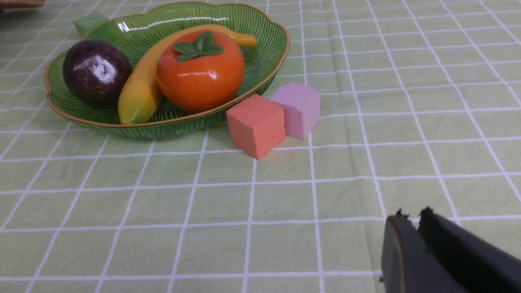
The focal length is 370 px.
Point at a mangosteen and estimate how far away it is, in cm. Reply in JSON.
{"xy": [96, 64], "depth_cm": 34.2}
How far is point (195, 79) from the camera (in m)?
0.321
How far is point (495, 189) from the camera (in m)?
0.268
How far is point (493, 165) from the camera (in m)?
0.284
